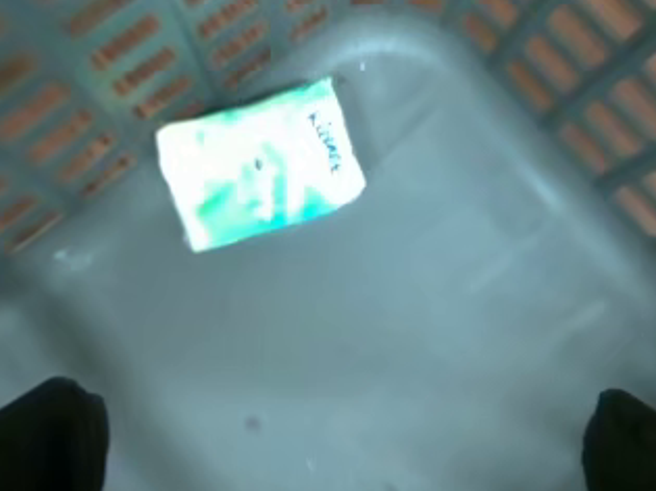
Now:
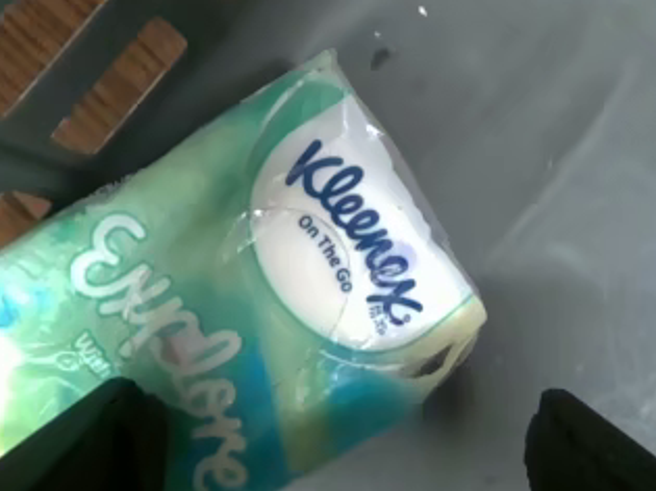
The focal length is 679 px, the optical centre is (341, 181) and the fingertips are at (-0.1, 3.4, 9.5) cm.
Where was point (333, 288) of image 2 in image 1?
[318, 156]
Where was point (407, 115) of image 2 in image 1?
[348, 107]
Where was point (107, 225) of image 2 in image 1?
[244, 119]
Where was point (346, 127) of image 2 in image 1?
[330, 106]
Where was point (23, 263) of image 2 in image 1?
[212, 125]
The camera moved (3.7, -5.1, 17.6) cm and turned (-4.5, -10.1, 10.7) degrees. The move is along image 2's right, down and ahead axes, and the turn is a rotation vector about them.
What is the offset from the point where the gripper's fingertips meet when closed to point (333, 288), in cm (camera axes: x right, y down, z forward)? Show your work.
Match in image 1: (318, 156)
Lens distortion: small
Without the rotation = (318, 156) rotated by (4.5, 10.1, -10.7) degrees = (429, 96)
Shift in y = 96 - 288 = -192 px
Pixels from centre = 96 - 181 = -85 px
Depth = (focal length · move down - pixels from centre · move ahead) / shift = (679 · (-5.1) - (-85) · 17.6) / (-192) = (-3462.9 - (-1496)) / (-192) = -1966.9 / (-192) = 10.2 cm
Right of the camera = (x - centre x) · depth / focal length = (333 - 341) · 10.2 / 679 = -0.1 cm
Down from the camera = (y - centre y) · depth / focal length = (288 - 181) · 10.2 / 679 = 1.6 cm
From the fingertips = (right, down, depth) - fingertips = (-0.1, 1.6, 10.2) - (-0.1, 3.4, 9.5) = (0.0, -1.8, 0.7) cm
Between the fingers? maybe
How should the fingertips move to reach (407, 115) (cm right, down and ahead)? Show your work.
Match in image 1: (348, 107)
Lens distortion: small
Without the rotation = (348, 107) rotated by (4.5, 10.1, -10.7) degrees = (450, 40)
Shift in y = 40 - 115 = -75 px
Pixels from centre = 40 - 181 = -141 px
Depth = (focal length · move down - pixels from centre · move ahead) / shift = (679 · (-5.1) - (-141) · 17.6) / (-75) = (-3462.9 - (-2481.6)) / (-75) = -981.3 / (-75) = 13.1 cm
Right of the camera = (x - centre x) · depth / focal length = (407 - 341) · 13.1 / 679 = 1.3 cm
Down from the camera = (y - centre y) · depth / focal length = (115 - 181) · 13.1 / 679 = -1.3 cm
From the fingertips = (right, down, depth) - fingertips = (1.3, -1.3, 13.1) - (-0.1, 3.4, 9.5) = (1.4, -4.7, 3.6) cm
Between the fingers? no
